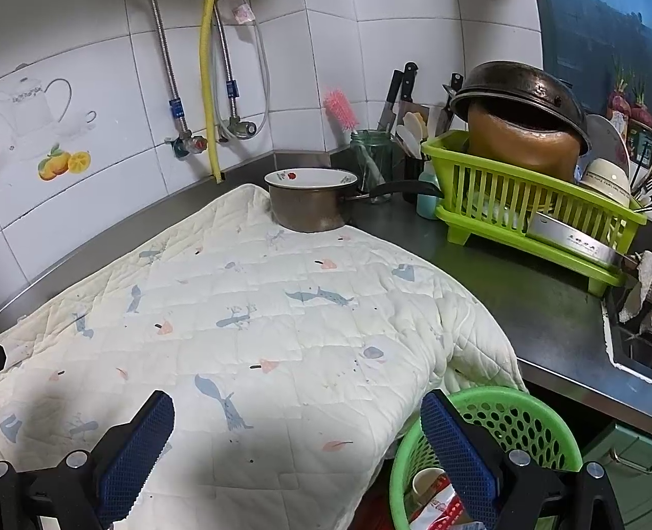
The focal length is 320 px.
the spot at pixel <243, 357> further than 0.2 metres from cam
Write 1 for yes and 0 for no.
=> 1
